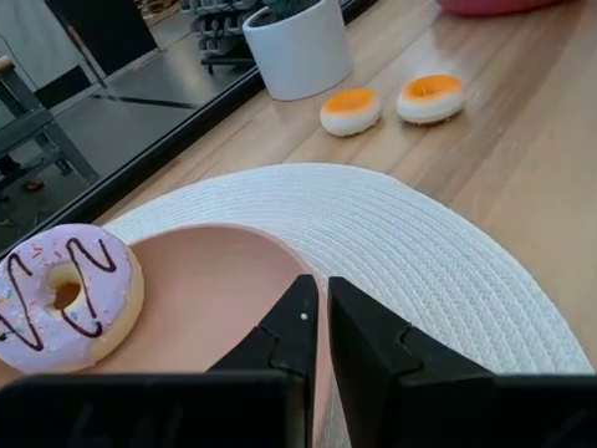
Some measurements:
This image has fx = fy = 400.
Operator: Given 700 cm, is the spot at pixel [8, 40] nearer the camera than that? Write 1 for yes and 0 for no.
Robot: 1
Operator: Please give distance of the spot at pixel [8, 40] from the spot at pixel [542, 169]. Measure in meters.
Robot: 4.180 m
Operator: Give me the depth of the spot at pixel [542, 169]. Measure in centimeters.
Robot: 22.7 cm
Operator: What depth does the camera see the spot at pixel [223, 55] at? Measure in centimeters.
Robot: 309.7 cm
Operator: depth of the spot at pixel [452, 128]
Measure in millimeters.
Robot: 284 mm
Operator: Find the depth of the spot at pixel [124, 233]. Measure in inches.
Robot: 12.4 in
